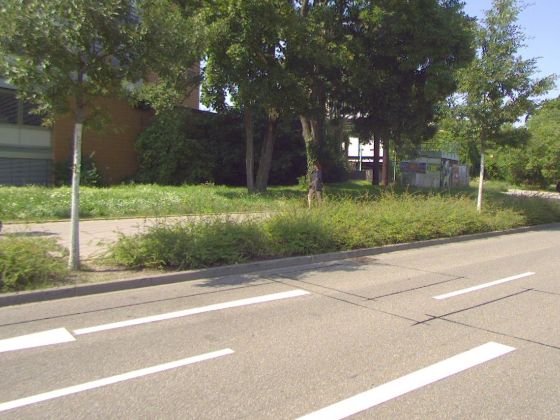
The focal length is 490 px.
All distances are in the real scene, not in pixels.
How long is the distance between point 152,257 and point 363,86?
41.4ft

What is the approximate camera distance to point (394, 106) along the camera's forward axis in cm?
1903

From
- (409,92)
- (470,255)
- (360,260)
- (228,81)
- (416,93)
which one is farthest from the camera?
(409,92)

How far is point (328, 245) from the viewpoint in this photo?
9920 millimetres

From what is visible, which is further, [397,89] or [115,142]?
[115,142]

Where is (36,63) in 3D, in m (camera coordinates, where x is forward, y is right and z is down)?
(6.16, -2.99, -1.74)

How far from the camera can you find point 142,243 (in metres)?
7.78

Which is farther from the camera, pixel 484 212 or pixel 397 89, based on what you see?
pixel 397 89

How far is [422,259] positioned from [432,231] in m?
2.71

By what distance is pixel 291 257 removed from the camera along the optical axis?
8712 millimetres

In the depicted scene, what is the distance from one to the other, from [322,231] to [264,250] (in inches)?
48.4

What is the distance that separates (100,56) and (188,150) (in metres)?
19.6

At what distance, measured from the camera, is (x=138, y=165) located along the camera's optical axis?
1076 inches

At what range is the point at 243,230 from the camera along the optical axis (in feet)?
28.6

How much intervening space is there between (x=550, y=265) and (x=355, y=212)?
432 centimetres

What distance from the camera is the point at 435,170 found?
29.5 meters

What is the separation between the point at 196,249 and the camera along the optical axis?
7962 mm

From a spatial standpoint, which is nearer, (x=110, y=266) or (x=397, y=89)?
(x=110, y=266)

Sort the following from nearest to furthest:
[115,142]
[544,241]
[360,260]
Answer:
[360,260]
[544,241]
[115,142]

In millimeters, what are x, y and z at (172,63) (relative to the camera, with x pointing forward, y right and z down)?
(7419, -1615, -2140)

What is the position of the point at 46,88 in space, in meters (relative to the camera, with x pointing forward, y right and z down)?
(6.92, -3.21, -1.62)

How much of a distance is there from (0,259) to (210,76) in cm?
1089

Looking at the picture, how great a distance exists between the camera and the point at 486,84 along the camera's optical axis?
44.5ft
